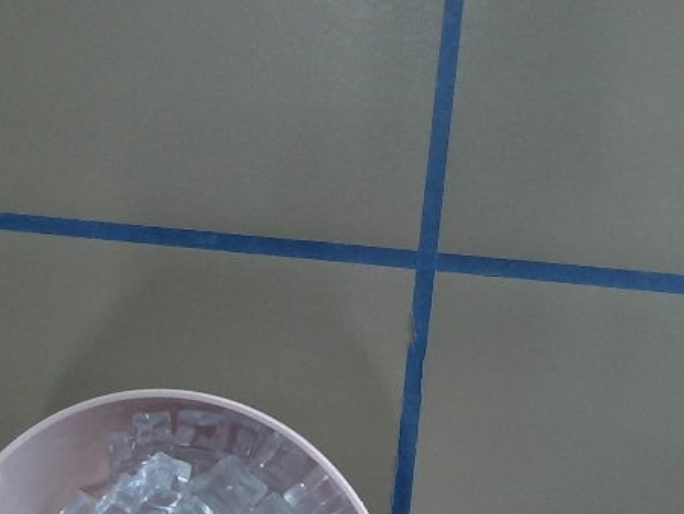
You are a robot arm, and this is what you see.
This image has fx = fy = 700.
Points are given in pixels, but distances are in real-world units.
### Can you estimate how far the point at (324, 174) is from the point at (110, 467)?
Roughly 19.0 cm.

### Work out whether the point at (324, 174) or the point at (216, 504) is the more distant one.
The point at (324, 174).

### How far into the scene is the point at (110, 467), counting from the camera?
Roughly 34.6 cm.

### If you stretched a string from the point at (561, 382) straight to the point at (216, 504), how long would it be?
Roughly 18.8 cm.

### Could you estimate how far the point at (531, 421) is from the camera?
Roughly 37.0 cm.

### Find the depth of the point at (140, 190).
Roughly 39.6 cm.

